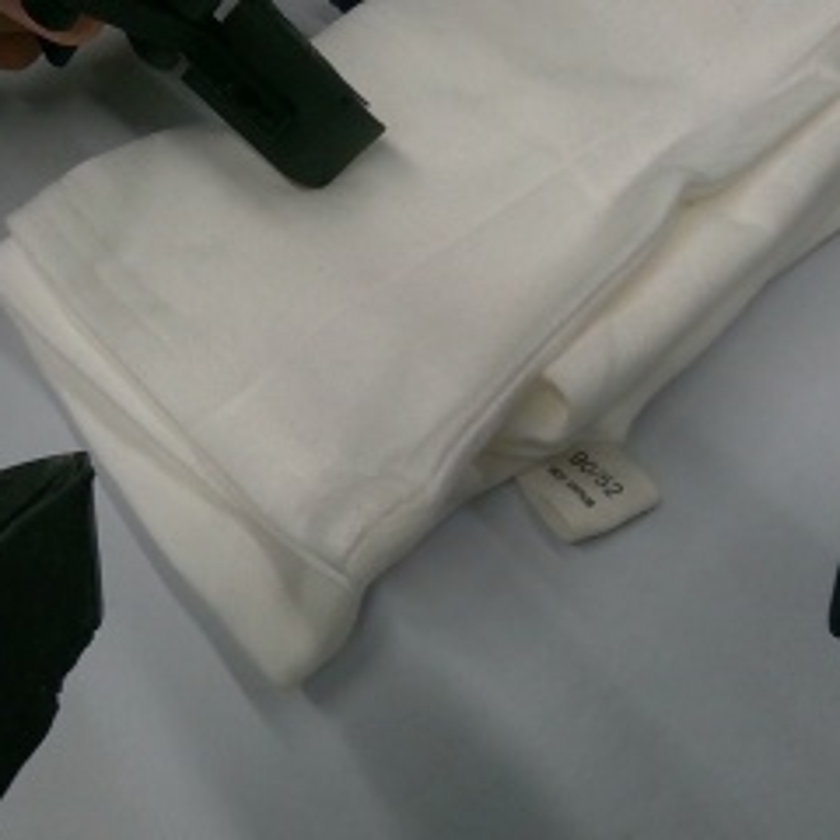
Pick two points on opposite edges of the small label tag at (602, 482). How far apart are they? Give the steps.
Real span ≈ 2.2 cm
Endpoints: (542, 513), (636, 466)
Apparent span = √((636 - 542)² + (513 - 466)²) = 105 px
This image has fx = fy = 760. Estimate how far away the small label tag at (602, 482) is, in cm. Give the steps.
Distance = focal length · real span / apparent span = 760 · 2.2 / 105 = 15.9 cm
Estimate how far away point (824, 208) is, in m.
0.17
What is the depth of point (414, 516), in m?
0.12
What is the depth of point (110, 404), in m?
0.16
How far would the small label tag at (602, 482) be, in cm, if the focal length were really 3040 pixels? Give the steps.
Distance = focal length · real span / apparent span = 3040 · 2.2 / 105 = 63.7 cm
